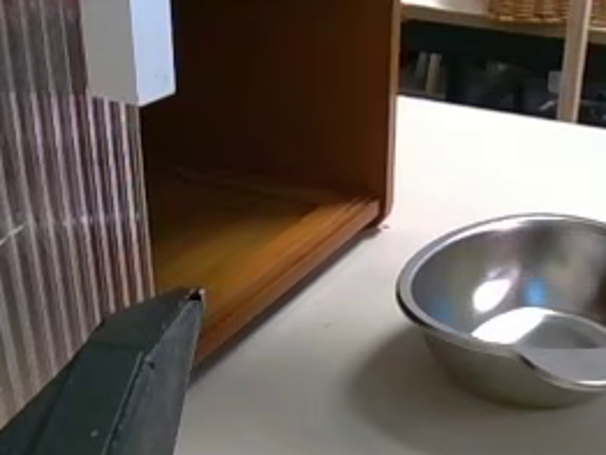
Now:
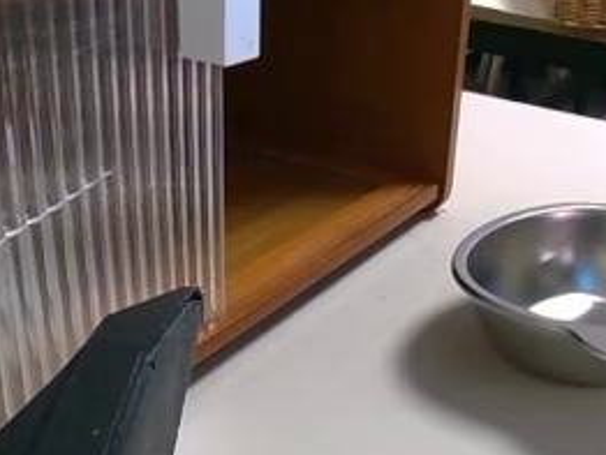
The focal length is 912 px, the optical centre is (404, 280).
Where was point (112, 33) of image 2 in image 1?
[10, 79]
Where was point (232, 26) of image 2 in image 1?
[143, 62]
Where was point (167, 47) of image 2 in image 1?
[74, 88]
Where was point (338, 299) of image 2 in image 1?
[281, 330]
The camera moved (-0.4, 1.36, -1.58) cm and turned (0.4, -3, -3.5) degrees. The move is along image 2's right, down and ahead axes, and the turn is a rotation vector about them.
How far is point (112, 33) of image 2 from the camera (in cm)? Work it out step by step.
Match in image 1: (10, 79)
Lens distortion: small
Corrected for the turn = (10, 79) rotated by (-0.4, 3, 3.5) degrees = (78, 68)
Parallax in y = 68 - 33 = 35 px
Pixels from centre = 68 - 280 = -212 px
Depth = (focal length * move down - pixels from centre * move ahead) / parallax = (912 * 1.36 - (-212) * (-1.58)) / 35 = (1240.32 - 334.96) / 35 = 905.36 / 35 = 25.9 cm
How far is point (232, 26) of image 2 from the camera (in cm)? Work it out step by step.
Match in image 1: (143, 62)
Lens distortion: small
Corrected for the turn = (143, 62) rotated by (-0.4, 3, 3.5) degrees = (208, 58)
Parallax in y = 58 - 26 = 32 px
Pixels from centre = 58 - 280 = -222 px
Depth = (focal length * move down - pixels from centre * move ahead) / parallax = (912 * 1.36 - (-222) * (-1.58)) / 32 = (1240.32 - 350.76) / 32 = 889.56 / 32 = 27.8 cm
